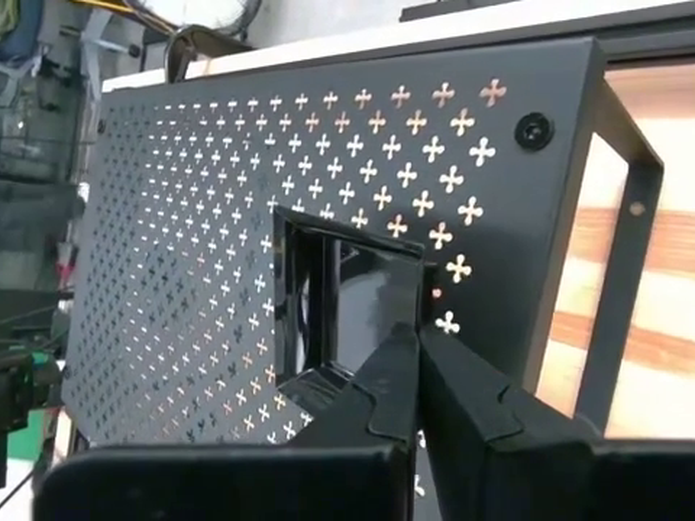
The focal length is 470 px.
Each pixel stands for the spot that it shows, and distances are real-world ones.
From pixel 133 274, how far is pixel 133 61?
2960 millimetres

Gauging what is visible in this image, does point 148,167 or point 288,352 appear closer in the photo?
point 288,352

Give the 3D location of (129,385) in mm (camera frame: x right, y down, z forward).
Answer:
(-120, 69, 266)

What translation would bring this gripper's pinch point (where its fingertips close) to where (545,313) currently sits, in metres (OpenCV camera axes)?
(0.032, -0.005, 0.005)

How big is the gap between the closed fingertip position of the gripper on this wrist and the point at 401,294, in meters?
0.023

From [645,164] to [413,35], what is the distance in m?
0.165

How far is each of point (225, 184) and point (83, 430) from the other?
0.206 meters

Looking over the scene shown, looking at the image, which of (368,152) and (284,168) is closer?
(368,152)

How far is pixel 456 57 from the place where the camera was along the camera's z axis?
127mm

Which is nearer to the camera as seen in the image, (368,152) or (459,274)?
(459,274)

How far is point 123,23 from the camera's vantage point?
287.6 centimetres

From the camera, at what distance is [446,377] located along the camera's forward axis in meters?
0.076

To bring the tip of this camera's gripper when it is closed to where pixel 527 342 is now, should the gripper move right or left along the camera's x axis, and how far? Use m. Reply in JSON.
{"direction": "right", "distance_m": 0.027}

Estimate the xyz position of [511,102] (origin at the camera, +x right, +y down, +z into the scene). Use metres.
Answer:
(0.042, -0.040, 0.116)

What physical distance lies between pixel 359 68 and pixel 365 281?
2.80 inches

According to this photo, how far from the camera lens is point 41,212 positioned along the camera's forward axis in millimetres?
3164

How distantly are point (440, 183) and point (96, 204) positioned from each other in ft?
0.879

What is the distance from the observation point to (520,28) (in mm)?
237

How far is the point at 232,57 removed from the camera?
18.24 inches

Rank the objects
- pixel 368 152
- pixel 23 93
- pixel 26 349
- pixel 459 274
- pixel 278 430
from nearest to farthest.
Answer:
pixel 459 274, pixel 368 152, pixel 278 430, pixel 26 349, pixel 23 93

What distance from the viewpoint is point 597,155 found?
0.737 feet

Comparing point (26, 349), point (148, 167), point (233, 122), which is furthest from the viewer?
point (26, 349)

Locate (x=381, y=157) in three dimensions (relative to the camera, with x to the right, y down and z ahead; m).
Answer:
(0.011, -0.032, 0.147)

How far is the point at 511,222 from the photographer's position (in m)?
0.116

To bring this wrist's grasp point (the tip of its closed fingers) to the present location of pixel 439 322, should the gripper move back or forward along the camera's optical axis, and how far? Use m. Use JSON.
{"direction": "forward", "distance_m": 0.019}

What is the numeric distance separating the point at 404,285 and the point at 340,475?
0.096 m

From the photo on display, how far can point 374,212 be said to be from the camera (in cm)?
14.8
